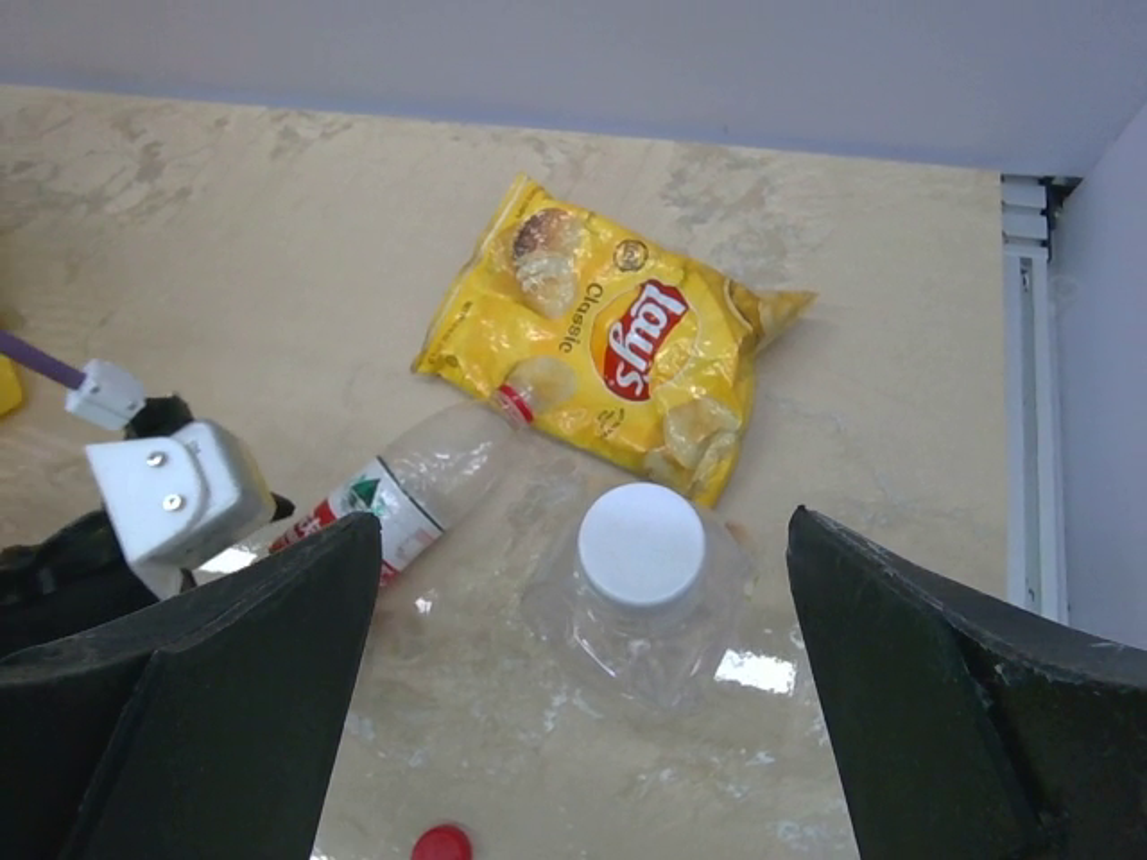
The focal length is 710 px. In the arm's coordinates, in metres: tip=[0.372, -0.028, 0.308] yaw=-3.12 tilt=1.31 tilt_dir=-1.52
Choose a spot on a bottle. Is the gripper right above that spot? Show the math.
Bottle: pixel (635, 592)
Spot straight below the gripper: (602, 594)
Gap right in the image ≈ 0.009 m
Gap up in the image ≈ 0.000 m
Image right, in the arm's axes = (cos(yaw), sin(yaw)) = (cos(-3.12), sin(-3.12)) = (-1.000, -0.022)
Image up, in the arm's axes = (-sin(yaw), cos(yaw)) = (0.022, -1.000)
Move = gap right × image right + gap up × image up = 0.009 × (-1.000, -0.022) + 0.000 × (0.022, -1.000) = (-0.009, 0.000) m
Target = tip + move = (0.372, -0.028) + (-0.009, 0.000) = (0.363, -0.028) m
Distance to move = √((-0.009)² + 0.000²) = 0.009 m
Lined up (within 0.02 m)? 0.009 < 0.02, so yes
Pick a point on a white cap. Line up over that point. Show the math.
White cap: pixel (638, 536)
Spot straight below the gripper: (602, 594)
Gap right in the image ≈ 0.010 m
Gap up in the image ≈ 0.017 m
Image right, in the arm's axes = (cos(yaw), sin(yaw)) = (cos(-3.12), sin(-3.12)) = (-1.000, -0.022)
Image up, in the arm's axes = (-sin(yaw), cos(yaw)) = (0.022, -1.000)
Move = gap right × image right + gap up × image up = 0.010 × (-1.000, -0.022) + 0.017 × (0.022, -1.000) = (-0.010, -0.017) m
Target = tip + move = (0.372, -0.028) + (-0.010, -0.017) = (0.362, -0.045) m
Distance to move = √((-0.010)² + (-0.017)²) = 0.01972 m
Already lined up (within 0.02 m)? 0.01972 < 0.02, so yes
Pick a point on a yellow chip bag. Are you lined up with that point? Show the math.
Yellow chip bag: pixel (647, 339)
Spot straight below the gripper: (602, 594)
Gap right in the image ≈ 0.016 m
Gap up in the image ≈ 0.203 m
Image right, in the arm's axes = (cos(yaw), sin(yaw)) = (cos(-3.12), sin(-3.12)) = (-1.000, -0.022)
Image up, in the arm's axes = (-sin(yaw), cos(yaw)) = (0.022, -1.000)
Move = gap right × image right + gap up × image up = 0.016 × (-1.000, -0.022) + 0.203 × (0.022, -1.000) = (-0.012, -0.203) m
Target = tip + move = (0.372, -0.028) + (-0.012, -0.203) = (0.360, -0.231) m
Distance to move = √((-0.012)² + (-0.203)²) = 0.203 m
Lined up (within 0.02 m)? 0.203 ≥ 0.02, so no
